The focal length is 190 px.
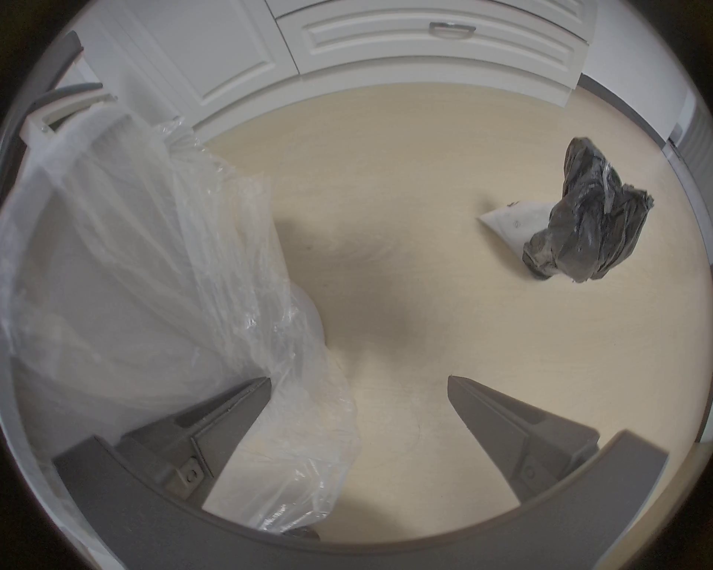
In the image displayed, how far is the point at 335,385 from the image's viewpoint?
20.7cm

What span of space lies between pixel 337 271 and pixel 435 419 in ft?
0.684

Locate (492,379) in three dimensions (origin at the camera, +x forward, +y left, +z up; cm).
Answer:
(17.1, -14.8, -10.3)

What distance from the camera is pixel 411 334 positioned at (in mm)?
204

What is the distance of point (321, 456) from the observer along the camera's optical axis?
0.598ft

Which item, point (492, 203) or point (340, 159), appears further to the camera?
point (340, 159)

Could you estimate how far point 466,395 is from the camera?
0.247 feet

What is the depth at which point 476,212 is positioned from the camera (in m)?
0.226

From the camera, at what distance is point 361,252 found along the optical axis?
0.245 metres

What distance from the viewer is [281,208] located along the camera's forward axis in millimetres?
300

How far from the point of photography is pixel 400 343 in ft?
0.671

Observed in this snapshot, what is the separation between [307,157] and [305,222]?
16.3 cm

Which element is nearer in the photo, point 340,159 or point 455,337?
point 455,337

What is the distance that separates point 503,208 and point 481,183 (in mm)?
77

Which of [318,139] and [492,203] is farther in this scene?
[318,139]

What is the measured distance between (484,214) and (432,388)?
21.8cm

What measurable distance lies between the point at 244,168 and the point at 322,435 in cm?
54.2

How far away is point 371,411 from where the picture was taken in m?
0.190

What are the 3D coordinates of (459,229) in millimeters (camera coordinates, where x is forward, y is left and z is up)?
(225, -132, 72)

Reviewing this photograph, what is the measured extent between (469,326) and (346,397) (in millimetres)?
160

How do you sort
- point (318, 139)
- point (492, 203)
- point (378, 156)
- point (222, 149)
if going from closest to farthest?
point (492, 203) < point (378, 156) < point (318, 139) < point (222, 149)

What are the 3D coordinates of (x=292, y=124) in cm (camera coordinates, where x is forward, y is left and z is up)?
(39.4, 16.5, 41.6)

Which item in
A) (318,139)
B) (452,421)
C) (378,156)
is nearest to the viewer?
(452,421)
